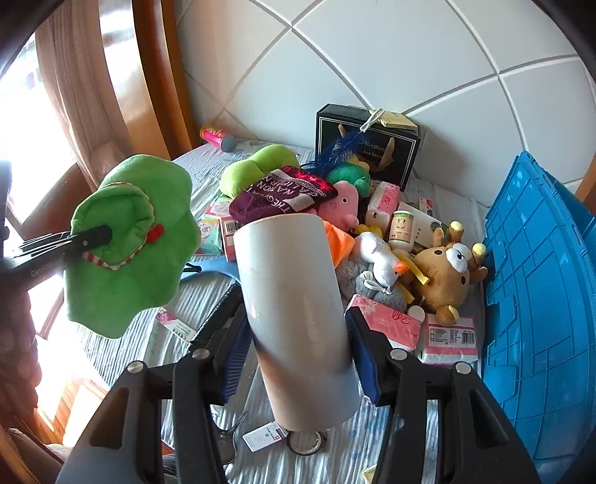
Prompt: So how far away from us is the surface at (450, 333) in this picture?
Response: Approximately 31.2 cm.

Prompt: Does the surface at (383, 385) lie farther from the camera than the surface at (239, 398)?
Response: Nope.

Prompt: The surface at (333, 392) or the surface at (315, 440): which one is farther away from the camera?
Response: The surface at (315, 440).

Prompt: Of the surface at (138, 126) and the surface at (396, 128), which lies nearer to the camera?
Response: The surface at (396, 128).

Prompt: Based on this photo, what's the distance between the surface at (239, 398) and the surface at (315, 440)?
Response: Approximately 14.0 cm.

